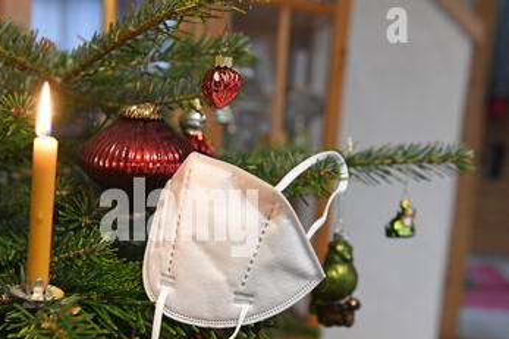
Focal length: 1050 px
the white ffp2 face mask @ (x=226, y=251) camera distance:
0.611 m
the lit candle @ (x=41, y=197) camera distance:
0.567 m
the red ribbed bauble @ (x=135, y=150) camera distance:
0.645 m
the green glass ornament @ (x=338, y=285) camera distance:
0.766 m
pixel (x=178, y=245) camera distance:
0.615 m
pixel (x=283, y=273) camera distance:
0.620 m
